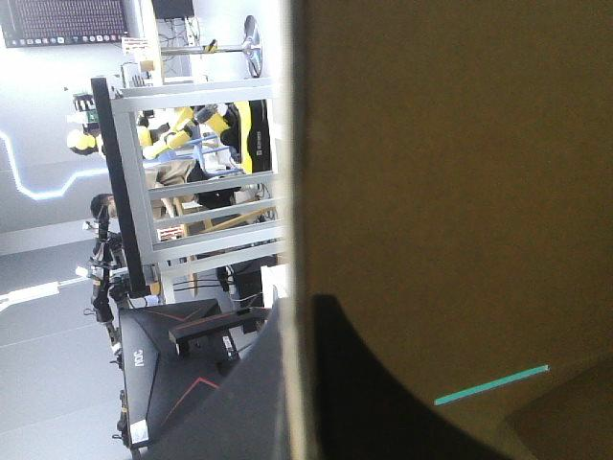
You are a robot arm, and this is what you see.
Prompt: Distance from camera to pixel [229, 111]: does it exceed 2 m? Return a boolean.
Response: True

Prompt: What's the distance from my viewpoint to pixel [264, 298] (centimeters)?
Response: Roughly 168.3 cm.

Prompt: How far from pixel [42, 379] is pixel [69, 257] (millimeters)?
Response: Roughly 1359 mm.

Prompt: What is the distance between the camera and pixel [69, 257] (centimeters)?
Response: Roughly 432.7 cm.

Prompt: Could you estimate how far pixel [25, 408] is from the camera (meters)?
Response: Roughly 3.014 m.

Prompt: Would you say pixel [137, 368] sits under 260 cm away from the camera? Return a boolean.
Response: True

